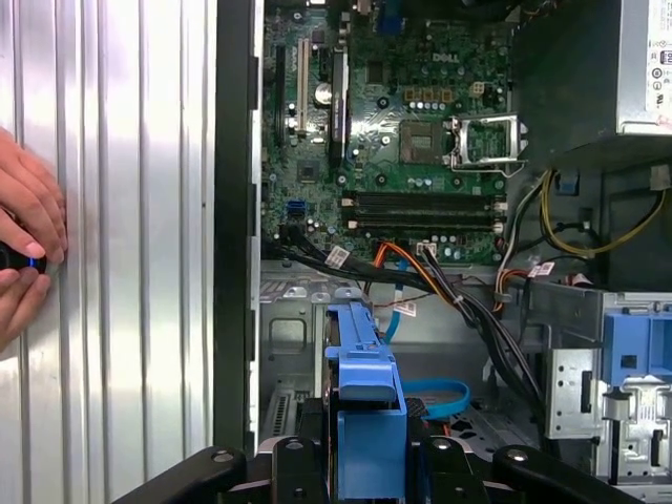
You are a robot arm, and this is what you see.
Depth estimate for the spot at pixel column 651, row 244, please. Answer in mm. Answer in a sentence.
It's 363mm away.

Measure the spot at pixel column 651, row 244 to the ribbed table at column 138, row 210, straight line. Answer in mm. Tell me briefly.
roughly 480mm

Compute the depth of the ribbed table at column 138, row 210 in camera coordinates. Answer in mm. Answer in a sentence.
It's 415mm away.

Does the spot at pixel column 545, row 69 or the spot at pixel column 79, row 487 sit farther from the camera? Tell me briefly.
The spot at pixel column 79, row 487, I'd say.

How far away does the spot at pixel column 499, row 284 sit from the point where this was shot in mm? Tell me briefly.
401mm.

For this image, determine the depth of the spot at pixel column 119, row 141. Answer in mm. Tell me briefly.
Roughly 412mm.

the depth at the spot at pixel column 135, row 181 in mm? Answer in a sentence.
The depth is 414mm.

